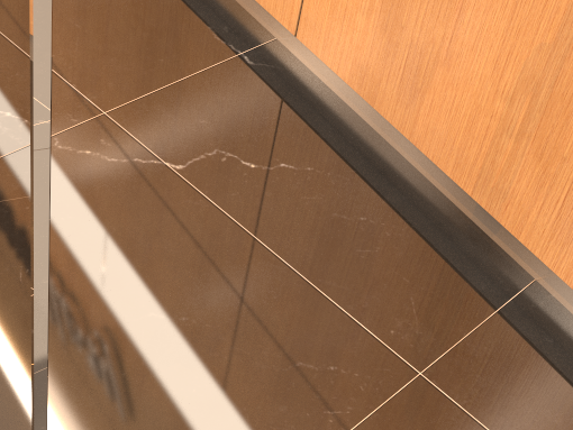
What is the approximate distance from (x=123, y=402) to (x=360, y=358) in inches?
18.8

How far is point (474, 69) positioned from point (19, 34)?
1450 mm

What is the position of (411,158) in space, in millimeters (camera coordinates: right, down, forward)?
(307, -138, 2459)

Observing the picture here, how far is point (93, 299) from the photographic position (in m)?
1.98

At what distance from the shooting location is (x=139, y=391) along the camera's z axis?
184 cm

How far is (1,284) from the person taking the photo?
109cm

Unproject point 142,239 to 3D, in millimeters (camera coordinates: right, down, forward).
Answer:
(-309, 53, 2123)

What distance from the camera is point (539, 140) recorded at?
6.65ft

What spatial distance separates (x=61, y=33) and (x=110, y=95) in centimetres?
30

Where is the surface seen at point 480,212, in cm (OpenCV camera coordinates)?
(44, -1, 232)

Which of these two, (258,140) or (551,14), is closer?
(551,14)

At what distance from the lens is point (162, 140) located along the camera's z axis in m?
2.37

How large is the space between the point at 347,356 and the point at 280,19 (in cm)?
104

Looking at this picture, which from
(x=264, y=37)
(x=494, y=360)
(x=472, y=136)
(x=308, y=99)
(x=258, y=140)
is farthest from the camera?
(x=264, y=37)

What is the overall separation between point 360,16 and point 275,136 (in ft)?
1.17

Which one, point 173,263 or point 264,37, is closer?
point 173,263

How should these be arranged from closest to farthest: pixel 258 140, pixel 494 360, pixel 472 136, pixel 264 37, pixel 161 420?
1. pixel 161 420
2. pixel 494 360
3. pixel 472 136
4. pixel 258 140
5. pixel 264 37

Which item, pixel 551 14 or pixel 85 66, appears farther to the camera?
pixel 85 66

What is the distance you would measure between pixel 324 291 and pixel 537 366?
0.46 m

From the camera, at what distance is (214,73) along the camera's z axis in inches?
103

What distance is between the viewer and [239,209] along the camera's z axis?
7.36 ft

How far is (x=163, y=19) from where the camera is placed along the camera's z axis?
9.05 ft

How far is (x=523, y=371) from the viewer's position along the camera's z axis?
6.68 ft
